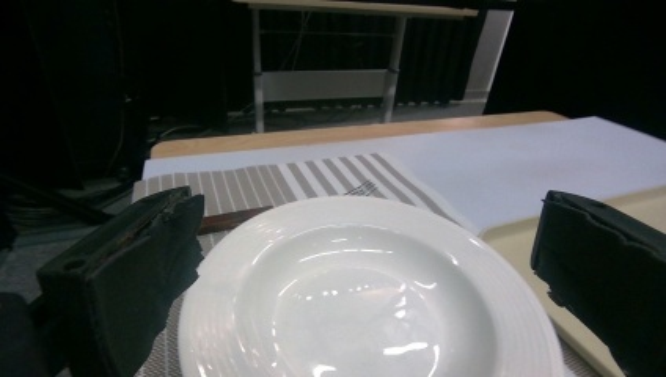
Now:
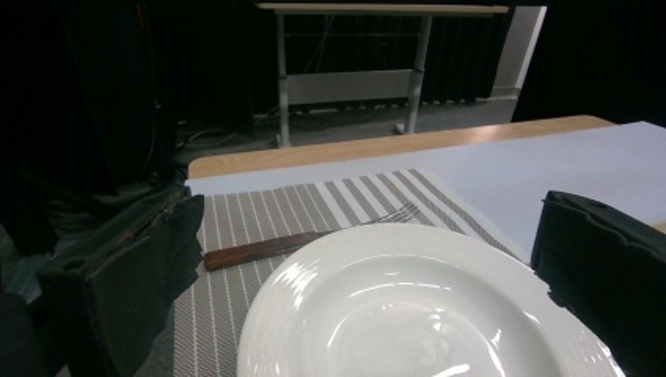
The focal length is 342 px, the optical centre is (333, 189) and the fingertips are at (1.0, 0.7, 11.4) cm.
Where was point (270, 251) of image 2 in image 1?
[226, 224]
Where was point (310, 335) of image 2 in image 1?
[257, 296]
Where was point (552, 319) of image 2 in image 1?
[495, 288]
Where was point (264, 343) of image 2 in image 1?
[209, 303]
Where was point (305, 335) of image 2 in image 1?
[252, 296]
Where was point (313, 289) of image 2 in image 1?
[261, 255]
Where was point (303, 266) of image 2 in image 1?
[254, 233]
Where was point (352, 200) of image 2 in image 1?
[313, 179]
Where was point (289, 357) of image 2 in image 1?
[236, 315]
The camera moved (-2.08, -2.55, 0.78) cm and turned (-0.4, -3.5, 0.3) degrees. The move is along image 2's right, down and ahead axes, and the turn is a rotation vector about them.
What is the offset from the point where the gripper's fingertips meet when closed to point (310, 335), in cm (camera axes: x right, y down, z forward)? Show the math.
Same point in image 1: (257, 296)
Lens distortion: small
Without the rotation = (257, 296) rotated by (0.4, 3.5, -0.3) degrees = (279, 293)
Disparity in y = 293 - 335 = -42 px
Pixels from centre = 293 - 189 = 104 px
Depth = (focal length · move down - pixels from centre · move ahead) / disparity = (342 · (-2.55) - 104 · 0.78) / (-42) = (-872.1 - 81.12) / (-42) = -953.22 / (-42) = 22.7 cm
Right of the camera = (x - centre x) · depth / focal length = (310 - 333) · 22.7 / 342 = -1.5 cm
Down from the camera = (y - centre y) · depth / focal length = (335 - 189) · 22.7 / 342 = 9.7 cm
Offset = (right, down, depth) - fingertips = (-1.5, 9.7, 22.7) - (1.0, 0.7, 11.4) = (-2.5, 9.0, 11.3) cm
Between the fingers? no
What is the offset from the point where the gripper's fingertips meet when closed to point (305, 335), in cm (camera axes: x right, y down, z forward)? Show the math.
Same point in image 1: (252, 296)
Lens distortion: small
Without the rotation = (252, 296) rotated by (0.4, 3.5, -0.3) degrees = (274, 292)
Disparity in y = 292 - 335 = -43 px
Pixels from centre = 292 - 189 = 103 px
Depth = (focal length · move down - pixels from centre · move ahead) / disparity = (342 · (-2.55) - 103 · 0.78) / (-43) = (-872.1 - 80.34) / (-43) = -952.44 / (-43) = 22.1 cm
Right of the camera = (x - centre x) · depth / focal length = (305 - 333) · 22.1 / 342 = -1.8 cm
Down from the camera = (y - centre y) · depth / focal length = (335 - 189) · 22.1 / 342 = 9.4 cm
Offset = (right, down, depth) - fingertips = (-1.8, 9.4, 22.1) - (1.0, 0.7, 11.4) = (-2.8, 8.7, 10.7) cm
Between the fingers? no
